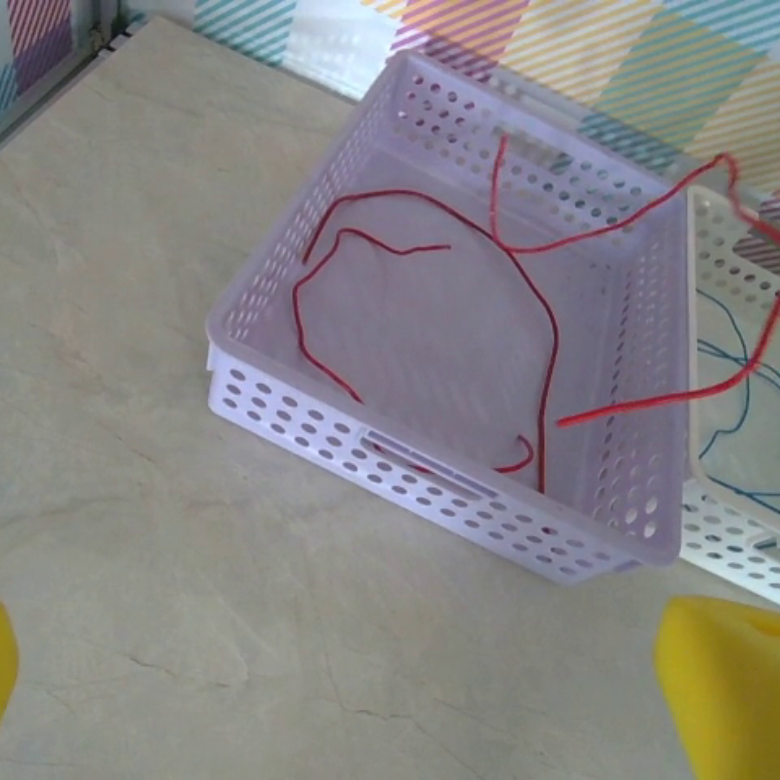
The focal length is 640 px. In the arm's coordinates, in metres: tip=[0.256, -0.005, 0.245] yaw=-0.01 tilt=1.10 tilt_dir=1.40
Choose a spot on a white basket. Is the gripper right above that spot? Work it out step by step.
White basket: pixel (740, 540)
Where the gripper would land: (170, 771)
Offset right in the picture ≈ 0.295 m
Offset up in the picture ≈ 0.113 m
Picture right, in the arm's axes = (cos(yaw), sin(yaw)) = (cos(-0.01), sin(-0.01)) = (1.000, -0.010)
Picture up, in the arm's axes = (-sin(yaw), cos(yaw)) = (0.010, 1.000)
Move = offset right × picture right + offset up × picture up = 0.295 × (1.000, -0.010) + 0.113 × (0.010, 1.000) = (0.296, 0.110) m
New position = tip + move = (0.256, -0.005) + (0.296, 0.110) = (0.552, 0.105) m
Length of the move = √(0.296² + 0.110²) = 0.316 m
Lined up (within 0.02 m)? 0.316 ≥ 0.02, so no
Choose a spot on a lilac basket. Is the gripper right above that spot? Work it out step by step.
Lilac basket: pixel (437, 333)
Where the gripper would land: (170, 771)
Offset right in the picture ≈ 0.146 m
Offset up in the picture ≈ 0.267 m
Picture right, in the arm's axes = (cos(yaw), sin(yaw)) = (cos(-0.01), sin(-0.01)) = (1.000, -0.010)
Picture up, in the arm's axes = (-sin(yaw), cos(yaw)) = (0.010, 1.000)
Move = offset right × picture right + offset up × picture up = 0.146 × (1.000, -0.010) + 0.267 × (0.010, 1.000) = (0.149, 0.266) m
New position = tip + move = (0.256, -0.005) + (0.149, 0.266) = (0.405, 0.261) m
Length of the move = √(0.149² + 0.266²) = 0.305 m
Lined up (within 0.02 m)? 0.305 ≥ 0.02, so no
